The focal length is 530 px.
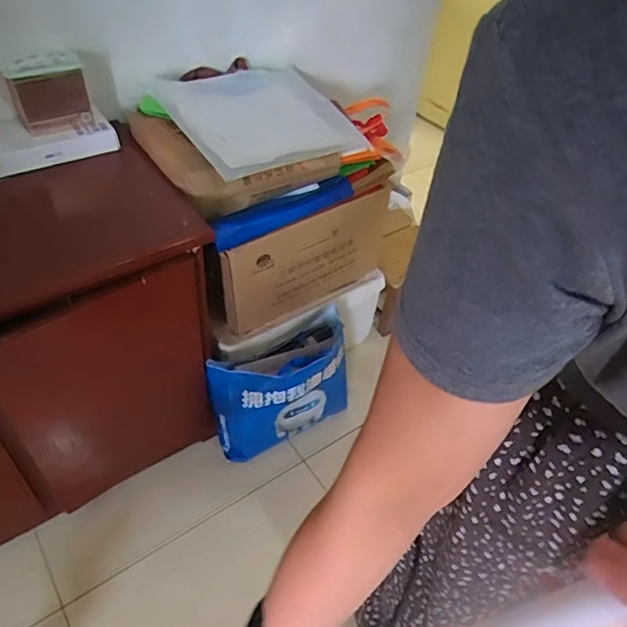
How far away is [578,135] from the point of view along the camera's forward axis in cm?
16.0

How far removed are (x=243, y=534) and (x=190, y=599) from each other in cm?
18.3

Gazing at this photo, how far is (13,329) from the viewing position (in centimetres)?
81.6

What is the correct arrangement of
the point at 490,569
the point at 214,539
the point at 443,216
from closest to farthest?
the point at 443,216, the point at 490,569, the point at 214,539

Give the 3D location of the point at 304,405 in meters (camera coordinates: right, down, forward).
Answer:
(-0.022, 0.223, 1.292)

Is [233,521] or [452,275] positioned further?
[233,521]

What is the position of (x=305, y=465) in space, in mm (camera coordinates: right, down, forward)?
(-21, 399, 1393)

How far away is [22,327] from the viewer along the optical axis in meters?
0.83

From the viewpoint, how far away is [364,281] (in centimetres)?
146.5

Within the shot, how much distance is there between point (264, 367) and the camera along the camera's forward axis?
1.21 metres

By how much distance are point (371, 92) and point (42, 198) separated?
1.09 m

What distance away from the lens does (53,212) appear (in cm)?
113.7

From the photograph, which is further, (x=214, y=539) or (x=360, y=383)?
(x=360, y=383)

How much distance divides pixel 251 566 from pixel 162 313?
27.67 inches

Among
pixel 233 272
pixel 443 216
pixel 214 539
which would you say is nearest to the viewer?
pixel 443 216

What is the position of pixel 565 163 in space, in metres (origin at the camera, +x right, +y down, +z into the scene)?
(0.078, -0.046, 0.165)

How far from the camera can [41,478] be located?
3.661 feet

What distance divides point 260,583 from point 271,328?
63.3cm

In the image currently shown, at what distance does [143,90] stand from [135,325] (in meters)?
0.58

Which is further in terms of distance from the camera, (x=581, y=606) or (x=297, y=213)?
(x=297, y=213)

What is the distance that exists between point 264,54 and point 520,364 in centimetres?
133.0

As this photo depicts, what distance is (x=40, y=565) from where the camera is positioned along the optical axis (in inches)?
44.83

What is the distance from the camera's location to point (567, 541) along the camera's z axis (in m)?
0.52
